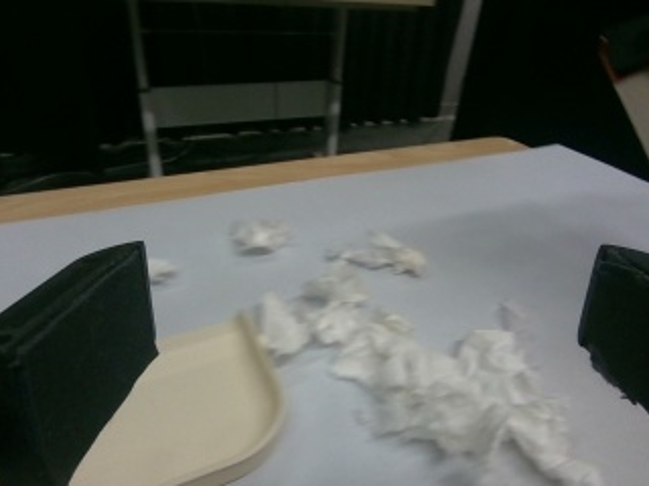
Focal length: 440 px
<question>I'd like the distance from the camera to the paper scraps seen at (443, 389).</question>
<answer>227 mm.</answer>
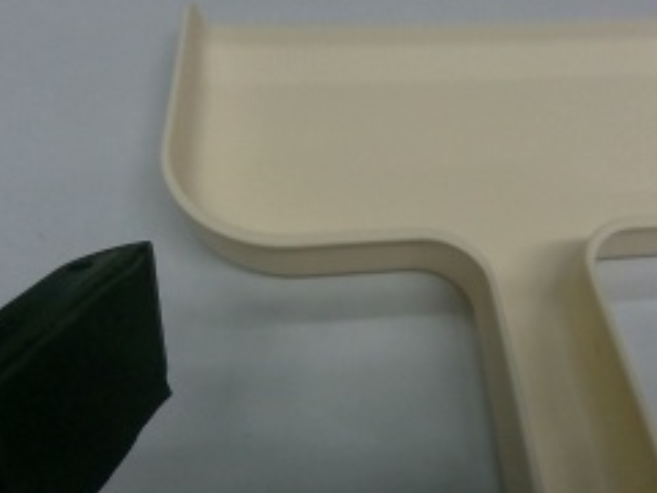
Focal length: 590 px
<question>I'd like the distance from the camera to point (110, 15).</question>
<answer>213 mm.</answer>
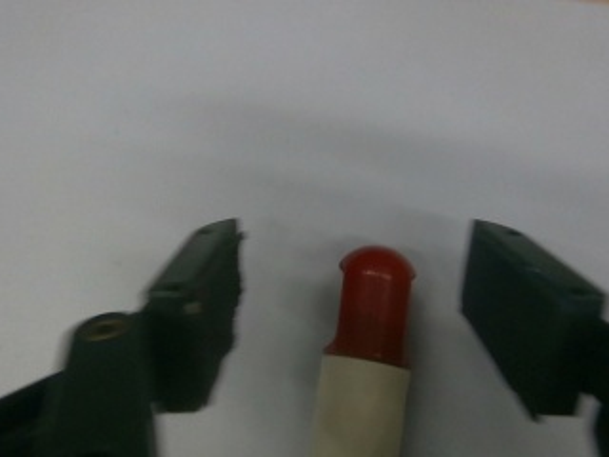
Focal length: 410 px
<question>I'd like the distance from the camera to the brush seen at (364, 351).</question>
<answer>102 mm.</answer>
